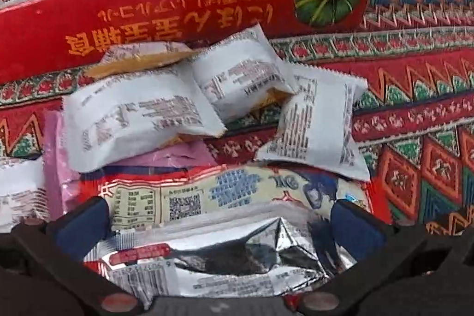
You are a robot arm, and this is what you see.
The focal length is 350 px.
In image terms, the vertical direction the pink packet at [62, 181] must move to reach the white packet at [127, 115] is up.
to get centred horizontally in the frame, the white packet at [127, 115] needs to go right.
To be horizontally centred in the photo, the pink packet at [62, 181] would need to move right.
